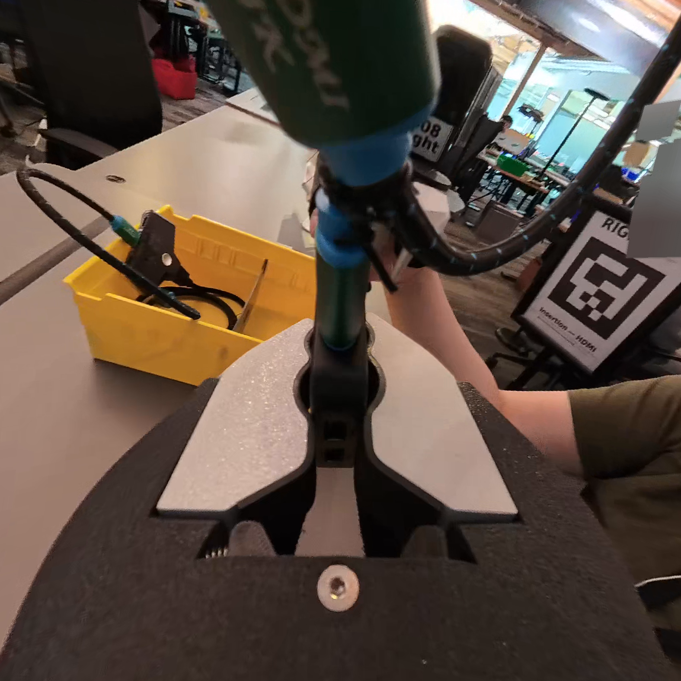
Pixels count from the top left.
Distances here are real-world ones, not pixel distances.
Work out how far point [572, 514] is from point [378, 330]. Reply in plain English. ~7 centimeters
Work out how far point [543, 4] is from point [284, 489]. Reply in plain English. ~679 centimeters
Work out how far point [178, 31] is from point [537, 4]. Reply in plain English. ~451 centimeters
